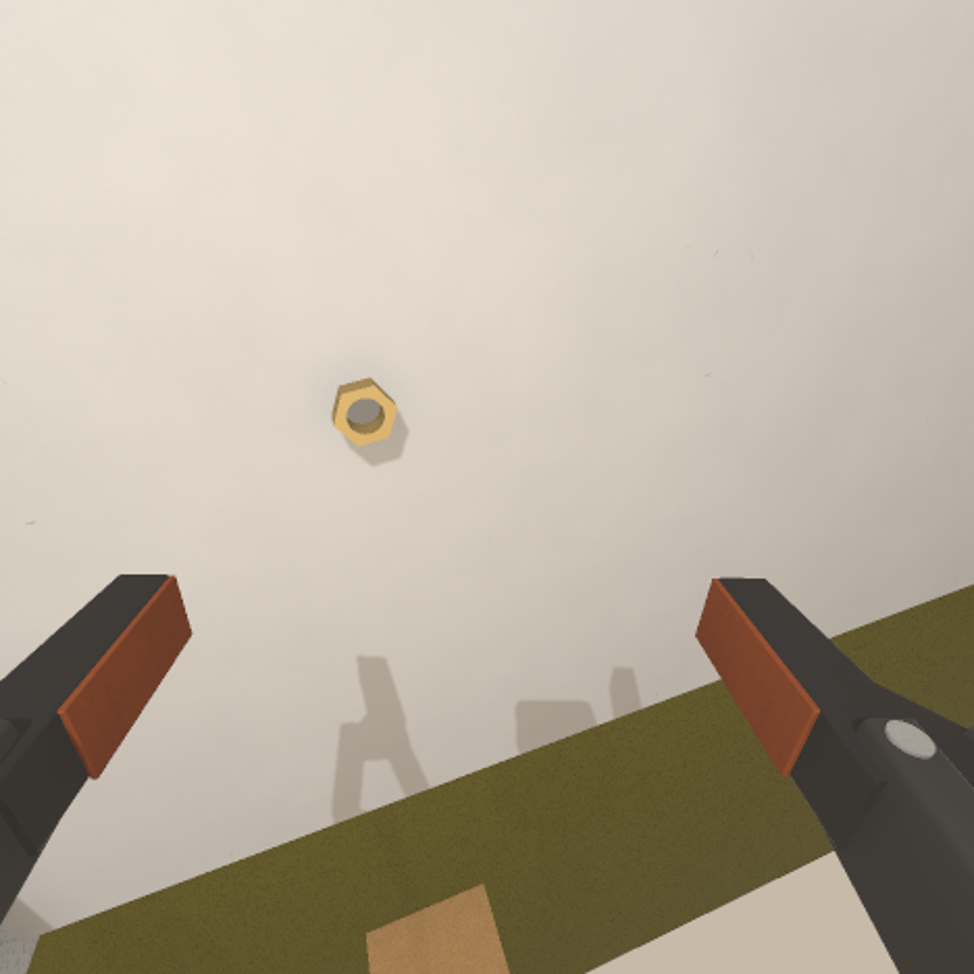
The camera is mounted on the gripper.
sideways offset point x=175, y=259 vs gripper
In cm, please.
Left by 7.7 cm.
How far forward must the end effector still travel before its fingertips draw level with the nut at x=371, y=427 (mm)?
Around 90 mm.
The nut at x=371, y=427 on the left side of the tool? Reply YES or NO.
YES.
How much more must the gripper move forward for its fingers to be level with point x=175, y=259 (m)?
Around 0.080 m.
